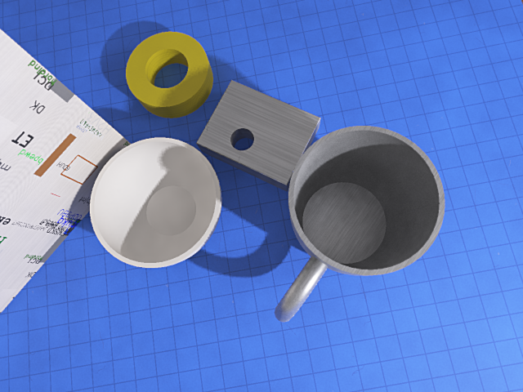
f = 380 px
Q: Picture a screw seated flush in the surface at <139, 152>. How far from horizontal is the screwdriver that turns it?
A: 9 deg
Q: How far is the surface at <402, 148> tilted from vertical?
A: 0 deg
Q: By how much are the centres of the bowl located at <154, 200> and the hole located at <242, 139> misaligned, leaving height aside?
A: 0.069 m
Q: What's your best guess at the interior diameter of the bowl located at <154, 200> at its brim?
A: 0.077 m
